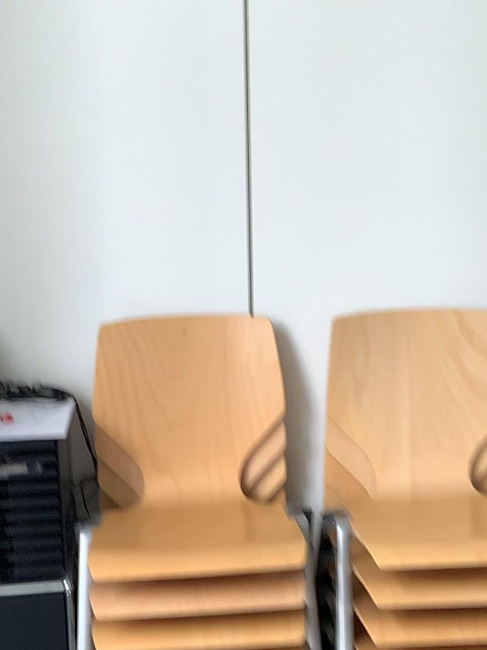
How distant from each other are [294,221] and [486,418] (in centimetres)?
63

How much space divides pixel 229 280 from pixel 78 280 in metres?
0.35

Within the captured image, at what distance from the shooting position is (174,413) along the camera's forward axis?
2.20m

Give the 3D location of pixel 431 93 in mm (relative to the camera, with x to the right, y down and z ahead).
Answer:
(416, -511, 2194)

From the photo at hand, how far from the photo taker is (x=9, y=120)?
7.17ft

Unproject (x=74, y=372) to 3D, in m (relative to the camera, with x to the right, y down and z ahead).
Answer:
(-0.40, 0.11, 2.28)

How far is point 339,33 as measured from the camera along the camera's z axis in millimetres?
2170

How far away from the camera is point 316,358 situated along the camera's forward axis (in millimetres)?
2264

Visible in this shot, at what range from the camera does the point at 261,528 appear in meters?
2.04

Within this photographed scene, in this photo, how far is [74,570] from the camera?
6.67 ft

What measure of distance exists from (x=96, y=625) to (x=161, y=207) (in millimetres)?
930

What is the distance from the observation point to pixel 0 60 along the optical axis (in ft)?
7.10

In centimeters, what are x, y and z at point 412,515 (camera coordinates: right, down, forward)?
(37, 41, 208)

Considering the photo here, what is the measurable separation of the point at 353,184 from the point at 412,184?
0.44 feet

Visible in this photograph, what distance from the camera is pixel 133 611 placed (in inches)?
71.4

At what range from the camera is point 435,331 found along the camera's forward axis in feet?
7.31
